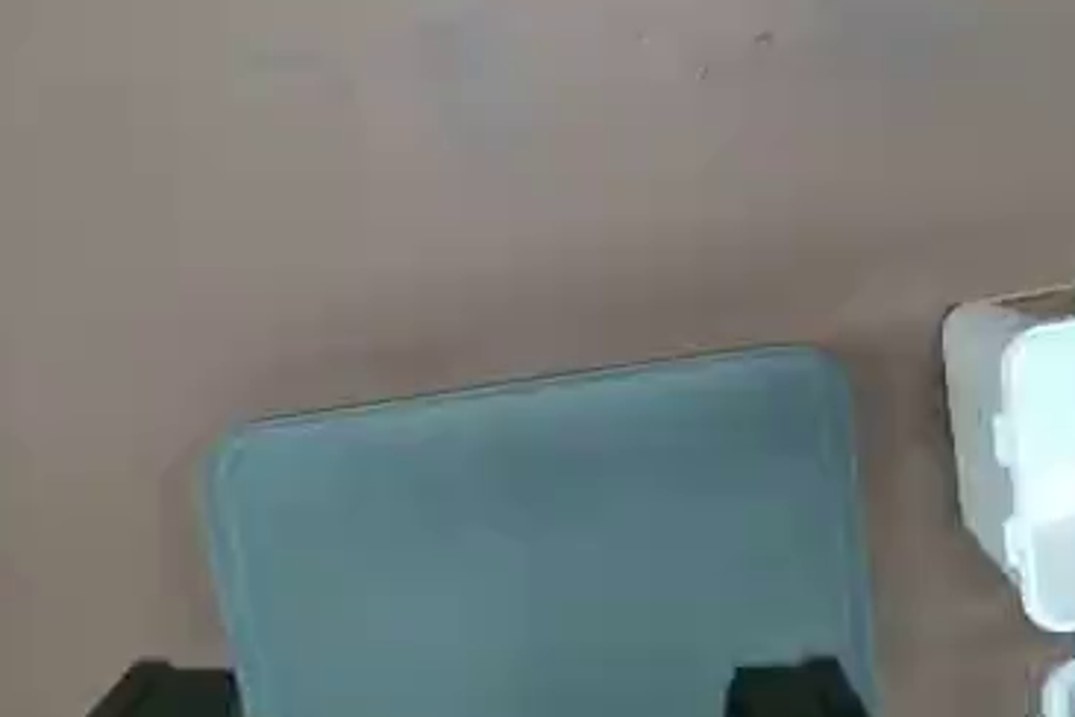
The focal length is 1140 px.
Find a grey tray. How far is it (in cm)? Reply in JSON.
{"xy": [541, 580], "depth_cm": 62.7}
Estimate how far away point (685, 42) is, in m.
0.58
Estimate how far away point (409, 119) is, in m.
0.58
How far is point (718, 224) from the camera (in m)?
0.60
